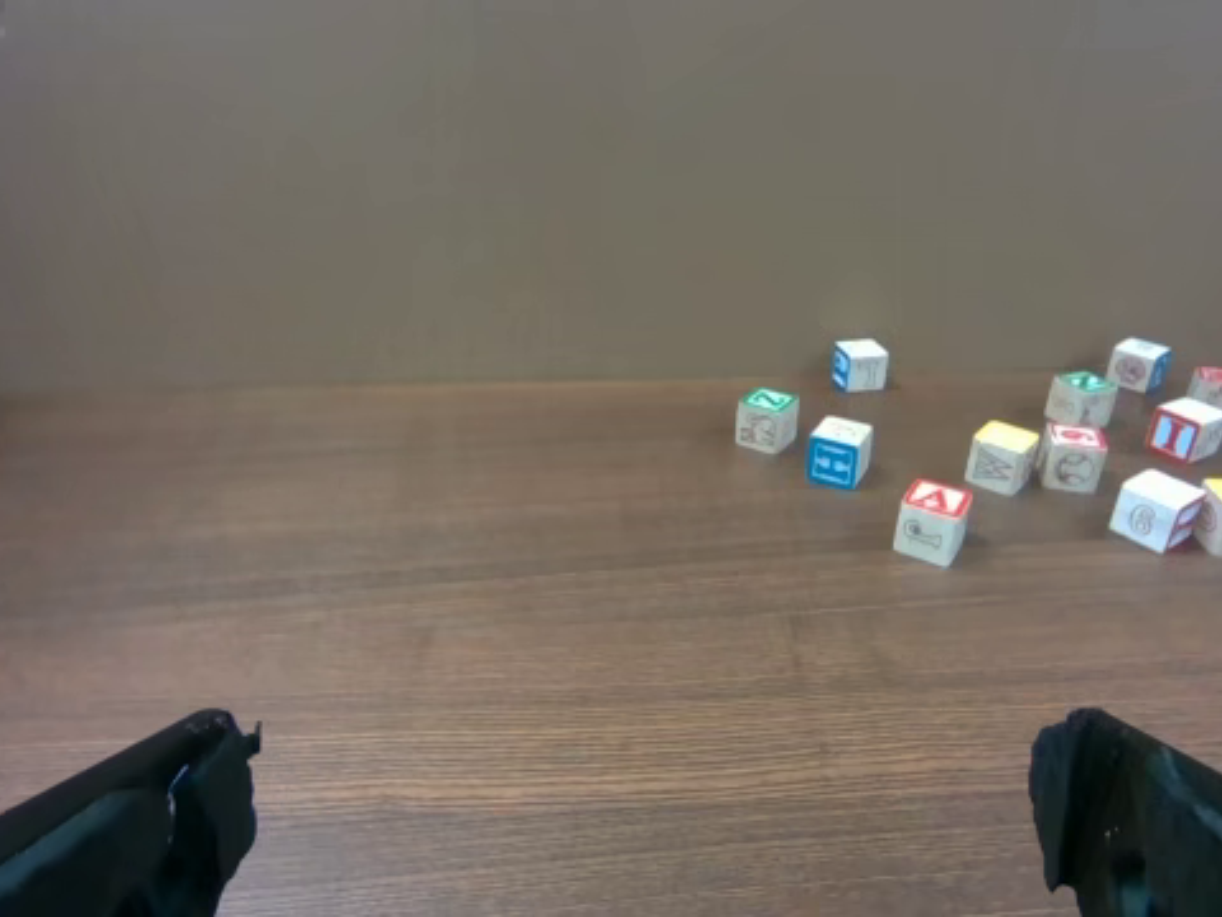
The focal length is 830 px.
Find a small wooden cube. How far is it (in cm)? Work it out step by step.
Position in the image: (930, 526)
Opposite edges: (923, 559), (941, 484)
Size in the image = √((941 − 923)² + (559 − 484)²) = 77 px
Real size ≈ 4.0 cm
Depth = focal length × real size ÷ size in the image = 830 × 4.0 ÷ 77 = 43.1 cm
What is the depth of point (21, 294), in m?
0.58
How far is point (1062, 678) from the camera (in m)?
0.35
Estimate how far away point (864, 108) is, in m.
0.55
